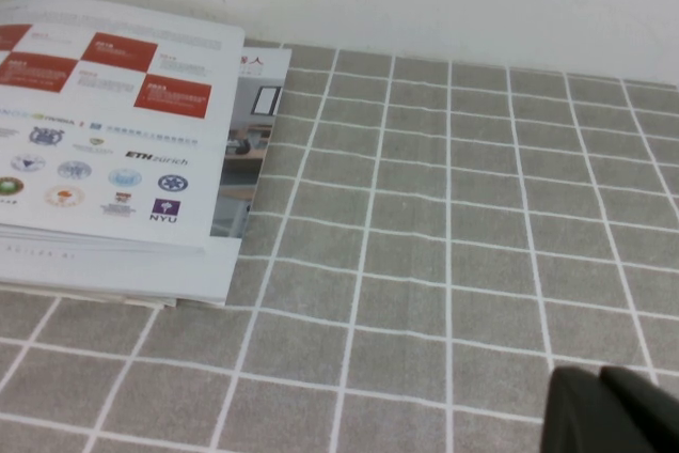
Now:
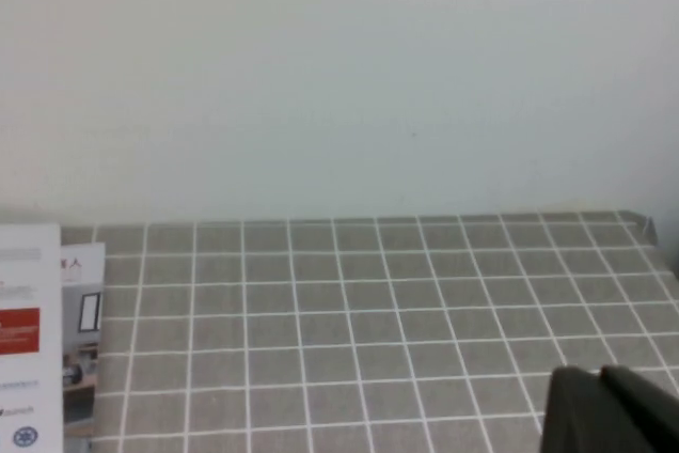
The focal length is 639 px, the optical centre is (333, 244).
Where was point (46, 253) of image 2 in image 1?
[226, 46]
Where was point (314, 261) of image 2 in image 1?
[539, 104]
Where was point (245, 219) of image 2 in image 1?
[453, 59]
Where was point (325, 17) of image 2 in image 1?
out of view
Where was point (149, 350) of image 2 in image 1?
[329, 149]
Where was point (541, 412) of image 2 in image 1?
out of view
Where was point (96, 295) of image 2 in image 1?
[276, 88]
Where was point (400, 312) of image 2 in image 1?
[660, 166]
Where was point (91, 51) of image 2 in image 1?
out of view
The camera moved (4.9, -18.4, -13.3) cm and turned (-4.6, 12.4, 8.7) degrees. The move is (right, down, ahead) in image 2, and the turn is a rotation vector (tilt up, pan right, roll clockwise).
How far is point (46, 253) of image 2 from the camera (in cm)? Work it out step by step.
In image 1: (226, 46)
Lens distortion: small
With the camera's turn undone = (226, 46) rotated by (4.6, -12.4, -8.7) degrees = (34, 4)
Parallax in y = 4 − 253 = -249 px
Pixels from centre = 4 − 244 = -240 px
Depth = (focal length × move down − pixels from centre × move ahead) ÷ parallax = (639 × (-18.4) − (-240) × (-13.3)) ÷ (-249) = (-11757.6 − 3192) ÷ (-249) = -14949.6 ÷ (-249) = 60.0 cm
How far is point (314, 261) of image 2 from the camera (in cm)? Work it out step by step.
In image 1: (539, 104)
Lens distortion: small
With the camera's turn undone = (539, 104) rotated by (4.6, -12.4, -8.7) degrees = (371, 37)
Parallax in y = 37 − 261 = -224 px
Pixels from centre = 37 − 244 = -207 px
Depth = (focal length × move down − pixels from centre × move ahead) ÷ parallax = (639 × (-18.4) − (-207) × (-13.3)) ÷ (-224) = (-11757.6 − 2753.1) ÷ (-224) = -14510.7 ÷ (-224) = 64.8 cm
